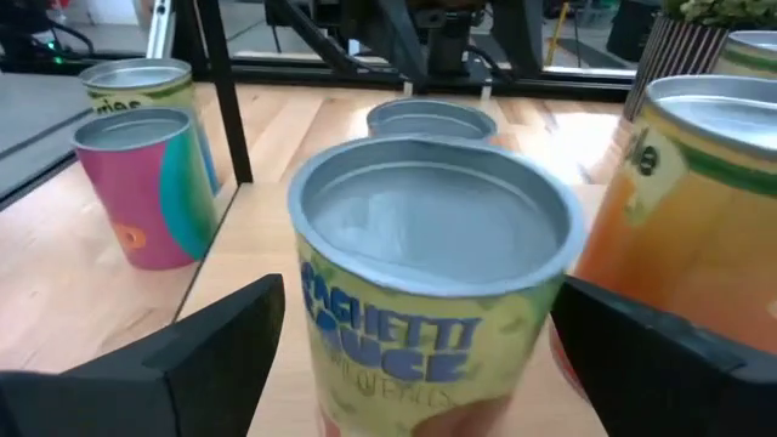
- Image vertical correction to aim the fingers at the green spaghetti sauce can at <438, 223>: up
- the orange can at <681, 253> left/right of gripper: right
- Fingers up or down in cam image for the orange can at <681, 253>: up
